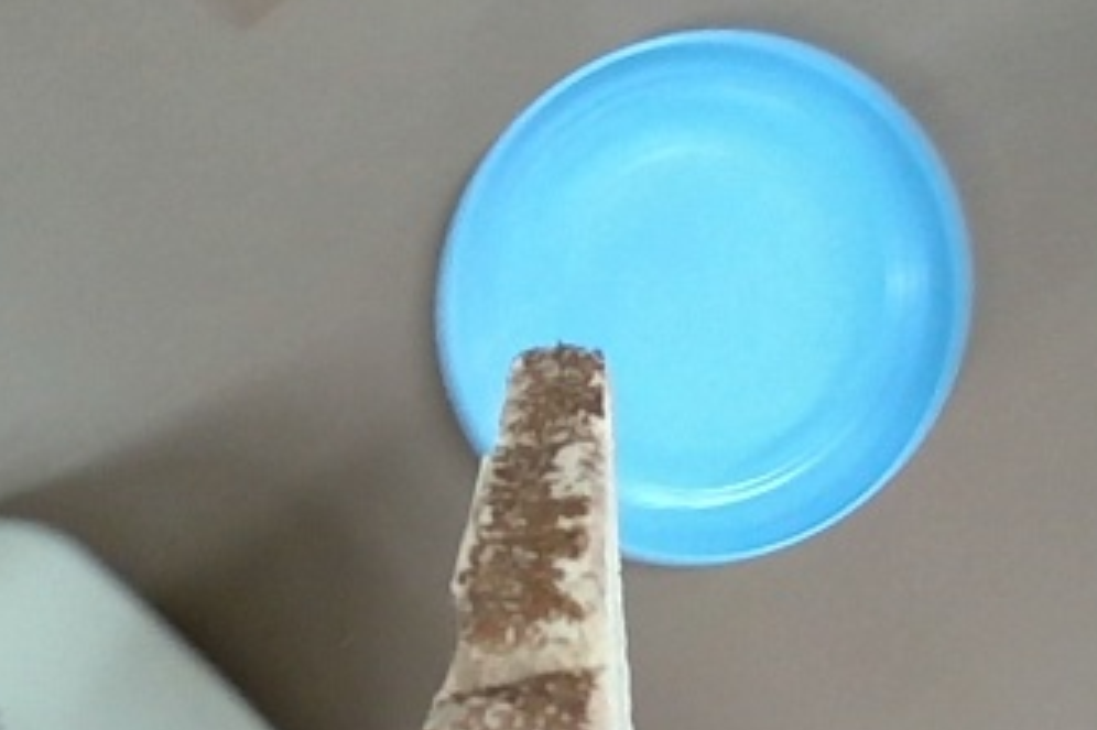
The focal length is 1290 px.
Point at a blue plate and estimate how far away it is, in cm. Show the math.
Pixel: (718, 209)
Edges: (500, 143), (920, 435)
Apparent span = √((920 − 500)² + (435 − 143)²) = 512 px
Actual span ≈ 19.8 cm
Depth = focal length × actual span / apparent span = 1290 × 19.8 / 512 = 49.9 cm
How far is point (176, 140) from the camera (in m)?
0.452
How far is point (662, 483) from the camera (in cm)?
51.1
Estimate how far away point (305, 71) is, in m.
0.451
